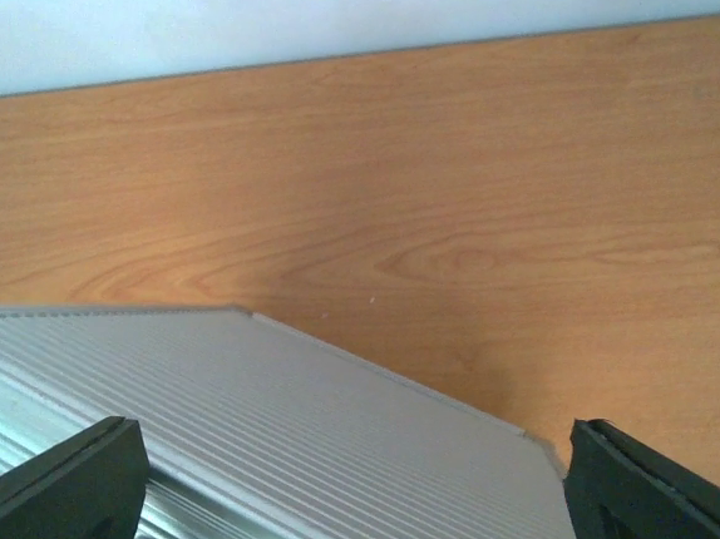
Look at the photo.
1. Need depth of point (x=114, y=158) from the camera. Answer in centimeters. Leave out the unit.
41.3
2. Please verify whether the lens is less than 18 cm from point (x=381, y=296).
No
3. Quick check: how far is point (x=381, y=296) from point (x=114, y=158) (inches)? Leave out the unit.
10.2
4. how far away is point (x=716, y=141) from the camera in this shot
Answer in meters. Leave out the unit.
0.369
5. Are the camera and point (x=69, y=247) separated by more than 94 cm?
No
